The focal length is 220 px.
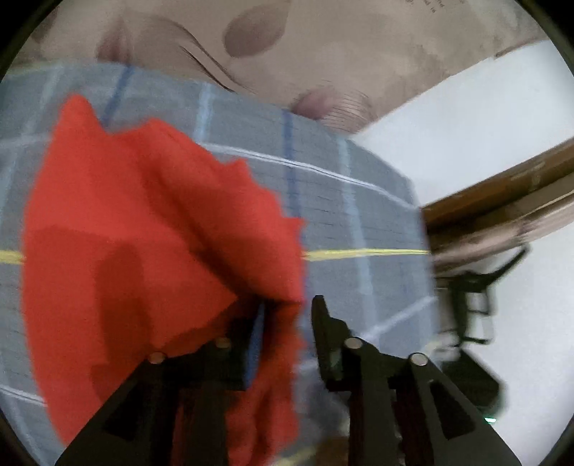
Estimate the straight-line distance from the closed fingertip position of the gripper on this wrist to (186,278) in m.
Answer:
0.069

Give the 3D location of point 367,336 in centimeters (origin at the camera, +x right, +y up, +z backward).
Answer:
(10.3, -12.1, -25.1)

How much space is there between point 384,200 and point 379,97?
0.594 feet

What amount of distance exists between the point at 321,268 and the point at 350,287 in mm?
52

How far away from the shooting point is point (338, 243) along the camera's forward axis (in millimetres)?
259

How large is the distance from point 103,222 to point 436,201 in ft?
2.563

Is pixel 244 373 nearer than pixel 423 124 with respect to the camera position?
Yes

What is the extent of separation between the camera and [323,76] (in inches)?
8.06

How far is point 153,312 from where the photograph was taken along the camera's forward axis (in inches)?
4.74

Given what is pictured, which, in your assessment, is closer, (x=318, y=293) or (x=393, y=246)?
(x=318, y=293)

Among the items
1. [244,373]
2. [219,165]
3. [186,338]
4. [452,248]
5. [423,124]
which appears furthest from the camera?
[452,248]

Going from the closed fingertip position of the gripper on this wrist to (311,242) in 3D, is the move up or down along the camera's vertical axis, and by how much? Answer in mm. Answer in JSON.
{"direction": "up", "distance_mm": 35}

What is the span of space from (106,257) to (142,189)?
56mm

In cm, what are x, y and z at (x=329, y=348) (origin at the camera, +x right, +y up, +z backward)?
(1.6, -4.0, -7.6)

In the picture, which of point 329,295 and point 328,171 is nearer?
point 329,295

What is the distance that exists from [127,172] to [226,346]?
0.473 feet

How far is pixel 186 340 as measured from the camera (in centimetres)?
12.6

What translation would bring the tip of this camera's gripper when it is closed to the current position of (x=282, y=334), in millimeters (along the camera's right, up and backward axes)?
(-3, -29, -12)

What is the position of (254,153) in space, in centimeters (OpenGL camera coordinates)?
(-3.4, 9.1, -21.4)

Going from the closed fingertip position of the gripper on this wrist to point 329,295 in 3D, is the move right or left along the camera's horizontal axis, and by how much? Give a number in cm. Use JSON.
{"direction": "right", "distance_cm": 4.7}

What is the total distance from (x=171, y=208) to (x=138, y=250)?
0.039m

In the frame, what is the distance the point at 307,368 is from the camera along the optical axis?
19.0 centimetres

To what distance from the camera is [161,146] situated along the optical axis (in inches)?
5.67

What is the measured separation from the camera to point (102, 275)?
0.345ft

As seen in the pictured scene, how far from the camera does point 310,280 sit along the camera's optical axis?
218 mm

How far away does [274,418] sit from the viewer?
0.370 feet

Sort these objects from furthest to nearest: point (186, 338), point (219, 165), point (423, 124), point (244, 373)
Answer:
point (423, 124)
point (219, 165)
point (186, 338)
point (244, 373)
